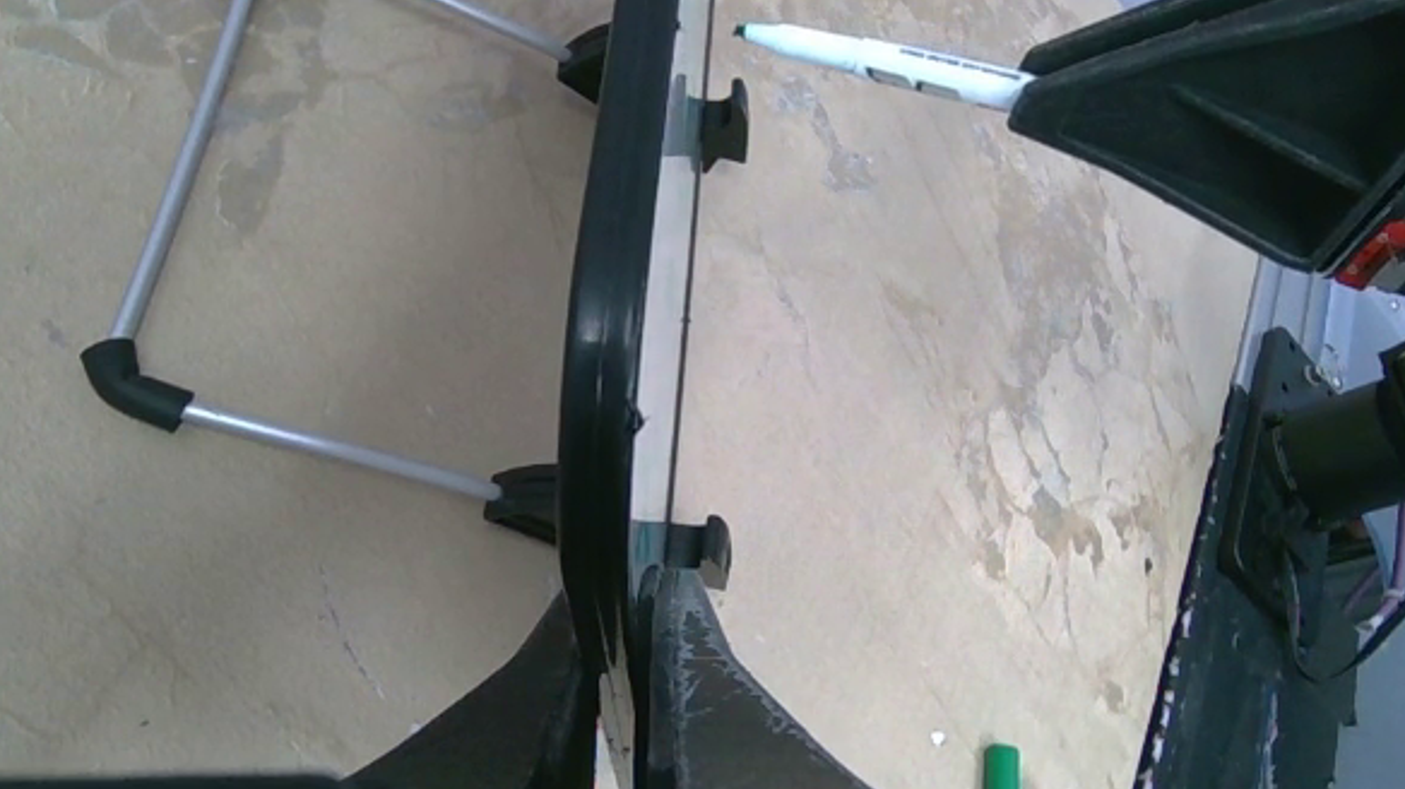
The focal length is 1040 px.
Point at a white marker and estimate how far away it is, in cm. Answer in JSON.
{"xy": [982, 85], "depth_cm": 25.6}
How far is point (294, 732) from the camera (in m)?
0.237
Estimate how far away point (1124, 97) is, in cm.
24.3
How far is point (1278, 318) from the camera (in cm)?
63.9
